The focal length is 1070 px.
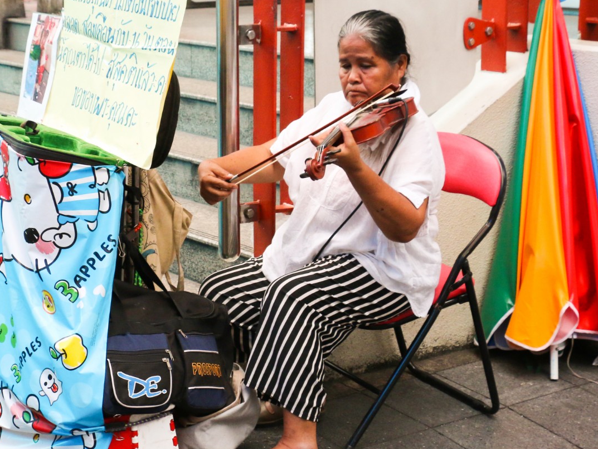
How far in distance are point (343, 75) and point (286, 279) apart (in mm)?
621

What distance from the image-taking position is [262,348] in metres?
3.05

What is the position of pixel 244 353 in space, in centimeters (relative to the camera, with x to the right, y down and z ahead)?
(-17, 40, 334)

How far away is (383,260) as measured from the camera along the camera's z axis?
3.18 m

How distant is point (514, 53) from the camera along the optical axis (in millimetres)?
4082

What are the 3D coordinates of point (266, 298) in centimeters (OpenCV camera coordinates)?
(-10, 21, 310)

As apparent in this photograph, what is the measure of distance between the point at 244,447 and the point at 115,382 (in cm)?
71

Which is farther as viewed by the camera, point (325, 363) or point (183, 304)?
point (325, 363)

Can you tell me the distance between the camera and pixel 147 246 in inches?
127

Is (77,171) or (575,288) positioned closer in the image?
(77,171)

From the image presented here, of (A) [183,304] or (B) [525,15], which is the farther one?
(B) [525,15]

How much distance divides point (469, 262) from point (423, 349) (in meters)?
0.36

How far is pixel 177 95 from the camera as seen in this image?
296 cm

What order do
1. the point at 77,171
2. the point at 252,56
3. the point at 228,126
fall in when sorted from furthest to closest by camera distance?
the point at 252,56 > the point at 228,126 > the point at 77,171

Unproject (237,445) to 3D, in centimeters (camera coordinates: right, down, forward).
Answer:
(-18, 66, 318)

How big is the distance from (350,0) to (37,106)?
1574 mm

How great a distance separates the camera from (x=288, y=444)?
3072 mm

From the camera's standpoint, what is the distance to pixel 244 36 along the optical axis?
12.2 ft

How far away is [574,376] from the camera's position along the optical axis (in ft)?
12.7

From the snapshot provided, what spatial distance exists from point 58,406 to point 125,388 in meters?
0.20

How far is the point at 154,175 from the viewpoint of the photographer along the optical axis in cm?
322

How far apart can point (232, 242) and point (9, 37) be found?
4393 millimetres

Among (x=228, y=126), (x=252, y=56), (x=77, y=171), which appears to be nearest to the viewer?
(x=77, y=171)
